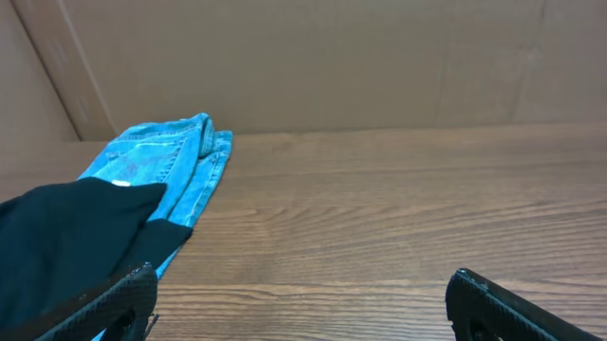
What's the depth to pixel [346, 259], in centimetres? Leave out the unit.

32.4

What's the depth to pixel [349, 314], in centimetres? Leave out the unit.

26.8

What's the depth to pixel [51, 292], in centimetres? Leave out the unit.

28.8

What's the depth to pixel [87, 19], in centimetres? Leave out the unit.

53.2

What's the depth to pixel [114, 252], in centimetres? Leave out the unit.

32.7

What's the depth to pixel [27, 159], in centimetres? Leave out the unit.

56.9

